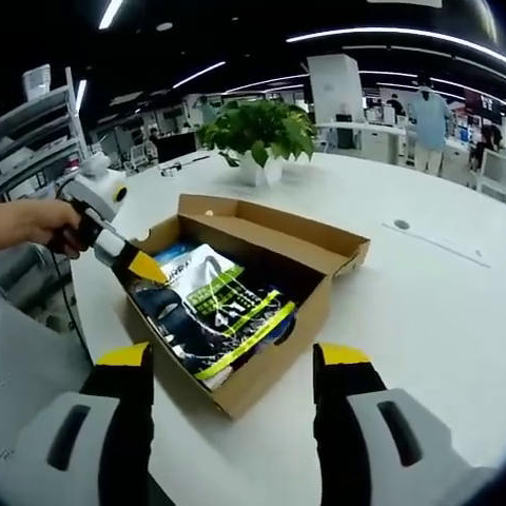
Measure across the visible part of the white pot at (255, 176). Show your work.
Physical size: about 14.0 cm
Edges: (239, 167), (281, 175)
Apparent size = sqrt((281 - 239)^2 + (175 - 167)^2) = 43 px
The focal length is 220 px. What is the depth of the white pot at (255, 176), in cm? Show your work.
Depth = focal length * physical size / apparent size = 220 * 14.0 / 43 = 71.6 cm
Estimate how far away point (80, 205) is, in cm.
23.6
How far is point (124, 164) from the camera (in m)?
4.749
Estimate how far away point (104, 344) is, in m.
0.278
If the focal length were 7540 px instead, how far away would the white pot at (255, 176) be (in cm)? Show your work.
Depth = focal length * physical size / apparent size = 7540 * 14.0 / 43 = 2454.9 cm
